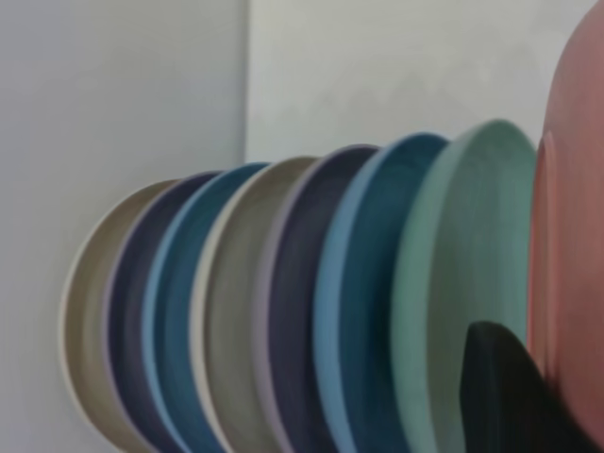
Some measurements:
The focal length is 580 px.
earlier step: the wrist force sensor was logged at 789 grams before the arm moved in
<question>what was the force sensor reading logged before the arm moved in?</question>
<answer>it was logged at 789 grams.</answer>
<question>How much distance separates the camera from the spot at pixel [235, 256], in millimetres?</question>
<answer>298 millimeters</answer>
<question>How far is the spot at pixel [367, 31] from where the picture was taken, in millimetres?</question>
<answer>475 millimeters</answer>
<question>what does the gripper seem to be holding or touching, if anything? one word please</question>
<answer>dish</answer>
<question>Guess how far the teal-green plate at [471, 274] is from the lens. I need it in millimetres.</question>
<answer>279 millimeters</answer>
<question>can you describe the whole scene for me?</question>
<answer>a row of round, shallow dishes that look like plates or bowls is lined up on edge against a pale background, in beige, dark purple-blue, blue and mint green. a pinkish-red item is close to the camera on the right, with a dark gripper finger at the bottom right. the image is a bit blurry.</answer>
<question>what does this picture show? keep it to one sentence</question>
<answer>it's a close-up of colorful round dishes stacked in a row, with a pinkish-red one and a dark gripper finger at the right.</answer>
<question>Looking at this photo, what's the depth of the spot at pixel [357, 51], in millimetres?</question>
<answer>479 millimeters</answer>
